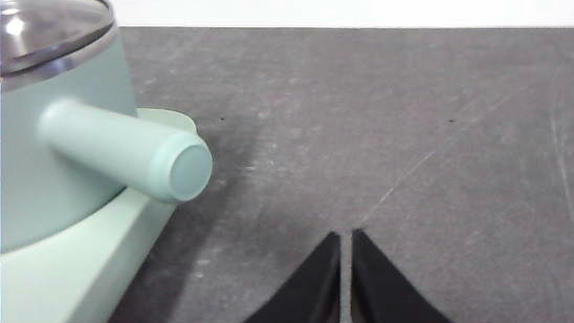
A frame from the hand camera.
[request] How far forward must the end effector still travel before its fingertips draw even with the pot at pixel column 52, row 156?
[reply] Still 10.7 centimeters.
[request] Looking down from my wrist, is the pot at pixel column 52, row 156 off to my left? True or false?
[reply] True
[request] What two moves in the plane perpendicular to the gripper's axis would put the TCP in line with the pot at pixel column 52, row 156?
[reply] Shift 14.2 centimeters to the left and 2.2 centimeters down.
